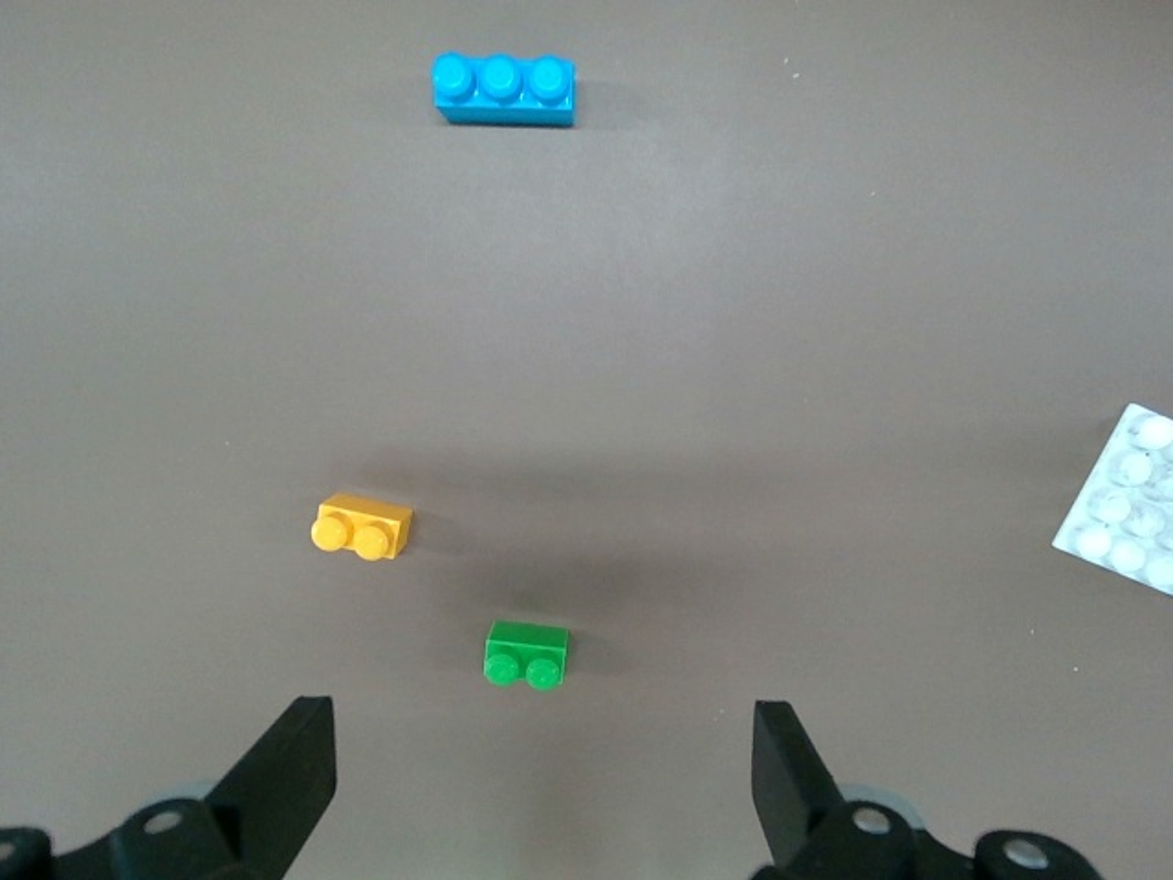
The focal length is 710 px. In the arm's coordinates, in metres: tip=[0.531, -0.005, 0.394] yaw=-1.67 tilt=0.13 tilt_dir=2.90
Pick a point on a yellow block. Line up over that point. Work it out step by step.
Yellow block: pixel (369, 527)
Going straight down, the gripper lands at: (587, 417)
Offset right in the image ≈ -0.161 m
Offset up in the image ≈ -0.069 m
Image right, in the arm's axes = (cos(yaw), sin(yaw)) = (cos(-1.67), sin(-1.67)) = (-0.099, -0.995)
Image up, in the arm's axes = (-sin(yaw), cos(yaw)) = (0.995, -0.099)
Move = offset right * image right + offset up * image up = -0.161 * (-0.099, -0.995) + (-0.069) * (0.995, -0.099) = (-0.053, 0.167) m
Goal = tip + move = (0.531, -0.005) + (-0.053, 0.167) = (0.478, 0.162) m
Distance to move = sqrt((-0.053)^2 + 0.167^2) = 0.175 m
Lined up already (within 0.02 m)? 0.175 >= 0.02, so no
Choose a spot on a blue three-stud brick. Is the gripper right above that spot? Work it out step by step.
Blue three-stud brick: pixel (499, 90)
Going straight down, the gripper lands at: (587, 417)
Offset right in the image ≈ -0.051 m
Offset up in the image ≈ 0.226 m
Image right, in the arm's axes = (cos(yaw), sin(yaw)) = (cos(-1.67), sin(-1.67)) = (-0.099, -0.995)
Image up, in the arm's axes = (-sin(yaw), cos(yaw)) = (0.995, -0.099)
Move = offset right * image right + offset up * image up = -0.051 * (-0.099, -0.995) + 0.226 * (0.995, -0.099) = (0.230, 0.028) m
Goal = tip + move = (0.531, -0.005) + (0.230, 0.028) = (0.761, 0.023) m
Distance to move = sqrt(0.230^2 + 0.028^2) = 0.232 m
Lined up (within 0.02 m)? 0.232 >= 0.02, so no
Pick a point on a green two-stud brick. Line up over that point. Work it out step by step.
Green two-stud brick: pixel (526, 651)
Going straight down, the gripper lands at: (587, 417)
Offset right in the image ≈ -0.050 m
Offset up in the image ≈ -0.175 m
Image right, in the arm's axes = (cos(yaw), sin(yaw)) = (cos(-1.67), sin(-1.67)) = (-0.099, -0.995)
Image up, in the arm's axes = (-sin(yaw), cos(yaw)) = (0.995, -0.099)
Move = offset right * image right + offset up * image up = -0.050 * (-0.099, -0.995) + (-0.175) * (0.995, -0.099) = (-0.169, 0.067) m
Goal = tip + move = (0.531, -0.005) + (-0.169, 0.067) = (0.362, 0.062) m
Distance to move = sqrt((-0.169)^2 + 0.067^2) = 0.182 m
Lined up already (within 0.02 m)? 0.182 >= 0.02, so no
